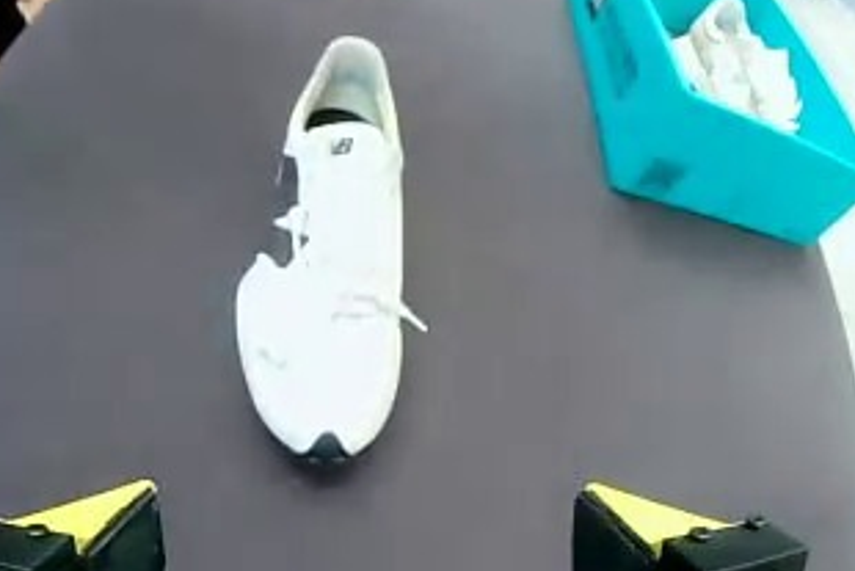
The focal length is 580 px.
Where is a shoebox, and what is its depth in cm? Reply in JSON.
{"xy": [682, 150], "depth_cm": 47.1}
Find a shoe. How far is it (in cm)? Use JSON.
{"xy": [321, 310], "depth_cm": 33.9}
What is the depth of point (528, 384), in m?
0.416
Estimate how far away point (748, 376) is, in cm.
45.6
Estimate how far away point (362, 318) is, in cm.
33.5
